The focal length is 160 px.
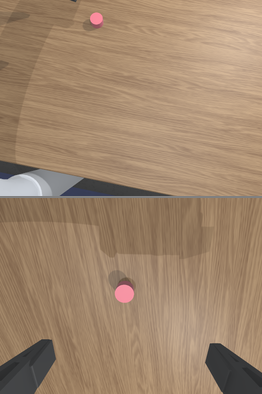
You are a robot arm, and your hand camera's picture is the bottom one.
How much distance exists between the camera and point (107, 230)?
0.727 ft

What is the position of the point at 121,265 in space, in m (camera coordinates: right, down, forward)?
(-0.014, -0.046, 0.239)

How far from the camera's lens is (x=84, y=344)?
0.291 m

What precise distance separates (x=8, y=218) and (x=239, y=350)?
0.435 m

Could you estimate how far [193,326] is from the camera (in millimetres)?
274

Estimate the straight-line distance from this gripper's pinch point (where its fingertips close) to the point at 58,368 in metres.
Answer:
0.287

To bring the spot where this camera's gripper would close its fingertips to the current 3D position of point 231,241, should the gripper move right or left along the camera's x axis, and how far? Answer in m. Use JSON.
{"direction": "right", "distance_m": 0.145}

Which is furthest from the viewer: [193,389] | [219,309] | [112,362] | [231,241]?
[193,389]

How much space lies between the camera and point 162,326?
275 millimetres

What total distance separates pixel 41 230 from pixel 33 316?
0.145 metres

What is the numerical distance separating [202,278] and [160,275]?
66mm

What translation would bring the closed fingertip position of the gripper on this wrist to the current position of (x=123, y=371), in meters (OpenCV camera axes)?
(-0.014, 0.118, 0.220)

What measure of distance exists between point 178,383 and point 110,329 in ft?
0.619

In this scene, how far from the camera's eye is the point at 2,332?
28.5 centimetres

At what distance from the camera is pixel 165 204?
0.209 m

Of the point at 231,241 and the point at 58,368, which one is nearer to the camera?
the point at 231,241

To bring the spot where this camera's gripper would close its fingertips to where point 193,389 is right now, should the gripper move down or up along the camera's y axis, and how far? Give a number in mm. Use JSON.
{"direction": "down", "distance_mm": 164}

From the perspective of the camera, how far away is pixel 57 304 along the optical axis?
10.36 inches

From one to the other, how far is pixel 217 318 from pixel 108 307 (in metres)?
0.190

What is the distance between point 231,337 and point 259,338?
1.97 inches

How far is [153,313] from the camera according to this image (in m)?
0.266

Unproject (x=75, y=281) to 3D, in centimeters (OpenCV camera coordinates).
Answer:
(-8.9, -2.3, 24.9)

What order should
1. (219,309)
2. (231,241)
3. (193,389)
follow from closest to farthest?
(231,241)
(219,309)
(193,389)

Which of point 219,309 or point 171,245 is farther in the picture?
point 219,309

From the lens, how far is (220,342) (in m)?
0.285

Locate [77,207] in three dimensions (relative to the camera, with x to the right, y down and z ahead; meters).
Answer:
(-0.073, -0.121, 0.212)
